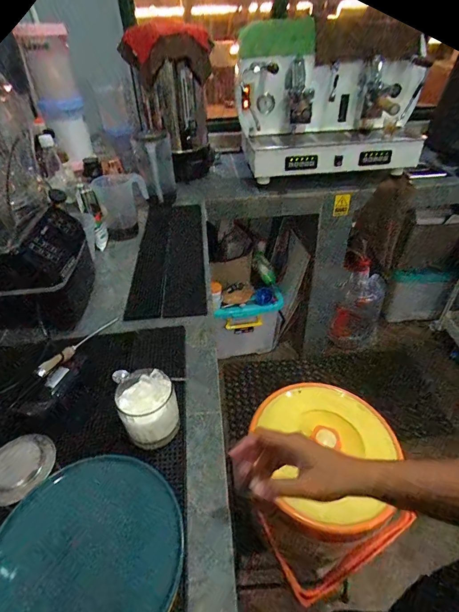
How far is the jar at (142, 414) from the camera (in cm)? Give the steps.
Edges: (147, 368), (147, 450)
True size ≈ 12.2 cm
Apparent size = 450 − 368 = 82 px
Focal length ≈ 340 px
Depth = focal length × true size ÷ apparent size = 340 × 12.2 ÷ 82 = 50.6 cm
